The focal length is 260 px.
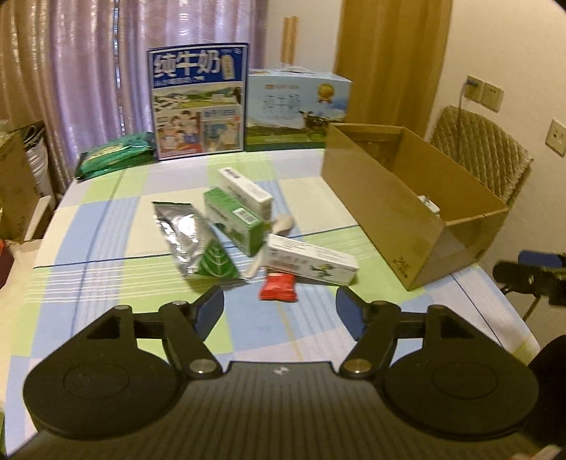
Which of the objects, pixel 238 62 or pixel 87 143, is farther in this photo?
pixel 87 143

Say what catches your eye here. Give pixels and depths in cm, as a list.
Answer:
- green leaf (192, 240): 34.8 cm
- red packet (278, 288): 33.0 cm
- green bag (116, 155): 52.5 cm
- long white box (311, 260): 32.8 cm
- green box (234, 221): 37.4 cm
- checked tablecloth (106, 219): 41.7 cm

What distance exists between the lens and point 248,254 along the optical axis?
0.387 meters

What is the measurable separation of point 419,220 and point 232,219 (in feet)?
0.843

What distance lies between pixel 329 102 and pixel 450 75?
24.68 inches

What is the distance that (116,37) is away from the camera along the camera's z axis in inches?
35.44

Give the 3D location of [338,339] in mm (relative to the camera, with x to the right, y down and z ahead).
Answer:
(69, 136, 293)

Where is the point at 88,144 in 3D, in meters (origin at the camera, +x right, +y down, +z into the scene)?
(-1.154, -0.495, 1.218)

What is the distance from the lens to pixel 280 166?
60.8 cm

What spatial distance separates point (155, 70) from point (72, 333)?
51.4 cm

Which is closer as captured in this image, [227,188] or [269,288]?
[269,288]

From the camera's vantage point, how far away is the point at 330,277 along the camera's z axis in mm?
346

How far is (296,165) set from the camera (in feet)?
2.030

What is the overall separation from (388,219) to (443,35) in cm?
92.8

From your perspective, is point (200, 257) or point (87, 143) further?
point (87, 143)

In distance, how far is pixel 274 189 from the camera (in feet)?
1.749

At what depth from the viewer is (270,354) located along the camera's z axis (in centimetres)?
27.5

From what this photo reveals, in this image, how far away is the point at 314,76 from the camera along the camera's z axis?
0.577 meters
